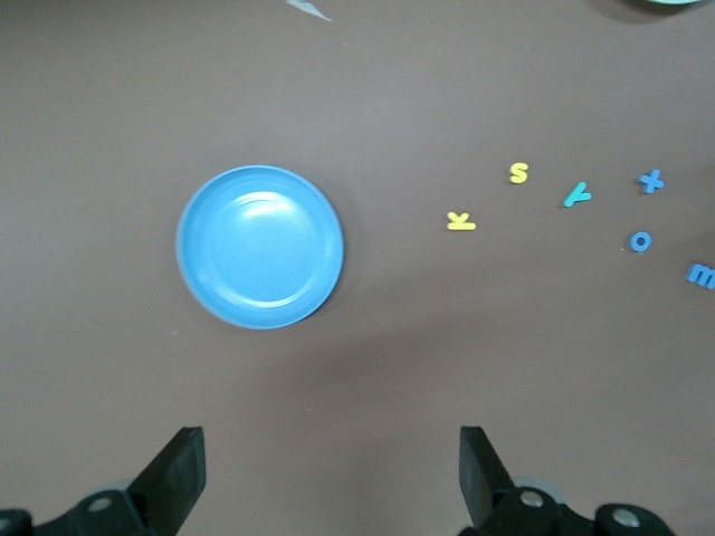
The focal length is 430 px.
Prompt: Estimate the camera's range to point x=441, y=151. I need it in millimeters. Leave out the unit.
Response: 528

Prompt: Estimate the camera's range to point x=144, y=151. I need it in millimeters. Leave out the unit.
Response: 522

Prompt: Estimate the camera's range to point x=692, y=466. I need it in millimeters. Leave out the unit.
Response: 597

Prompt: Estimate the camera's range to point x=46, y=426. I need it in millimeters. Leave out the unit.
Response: 575

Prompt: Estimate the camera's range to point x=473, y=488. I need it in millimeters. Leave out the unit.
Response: 134

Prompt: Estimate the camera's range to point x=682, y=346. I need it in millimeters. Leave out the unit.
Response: 570

